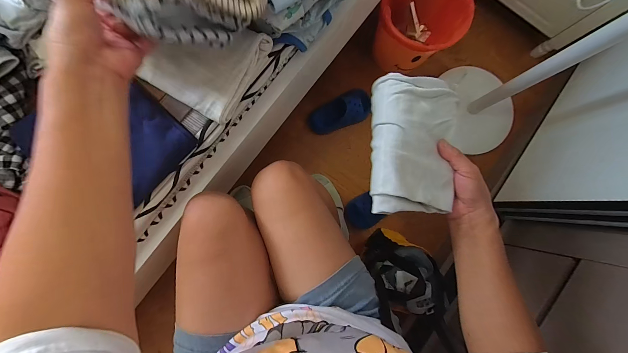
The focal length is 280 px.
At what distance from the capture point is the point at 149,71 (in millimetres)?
400

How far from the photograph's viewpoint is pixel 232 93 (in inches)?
15.84

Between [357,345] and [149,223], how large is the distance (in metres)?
0.371

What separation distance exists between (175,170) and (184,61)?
16.2cm

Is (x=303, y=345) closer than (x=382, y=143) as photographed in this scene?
Yes

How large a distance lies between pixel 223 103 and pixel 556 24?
1.025 metres

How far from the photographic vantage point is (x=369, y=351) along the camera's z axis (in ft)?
0.794

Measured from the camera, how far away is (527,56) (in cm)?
90.6

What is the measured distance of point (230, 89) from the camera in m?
0.403

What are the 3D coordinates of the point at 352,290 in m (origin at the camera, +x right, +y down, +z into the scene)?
(0.061, 0.184, 0.448)

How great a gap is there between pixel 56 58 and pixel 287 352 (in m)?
0.324

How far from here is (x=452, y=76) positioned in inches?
36.10

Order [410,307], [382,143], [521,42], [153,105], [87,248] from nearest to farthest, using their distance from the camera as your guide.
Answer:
[87,248] → [382,143] → [153,105] → [410,307] → [521,42]

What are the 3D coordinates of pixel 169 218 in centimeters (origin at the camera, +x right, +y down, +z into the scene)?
(-24.2, 7.0, 46.0)

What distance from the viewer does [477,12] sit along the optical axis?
915 mm

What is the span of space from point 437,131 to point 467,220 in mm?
126

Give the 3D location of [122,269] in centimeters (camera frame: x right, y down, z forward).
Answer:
(-16.4, 8.0, 23.5)

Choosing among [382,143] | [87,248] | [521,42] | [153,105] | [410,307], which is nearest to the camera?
[87,248]

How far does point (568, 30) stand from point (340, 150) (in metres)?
0.738

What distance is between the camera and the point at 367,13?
2.156 feet

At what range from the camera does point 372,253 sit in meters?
0.754

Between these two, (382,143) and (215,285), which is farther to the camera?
(215,285)
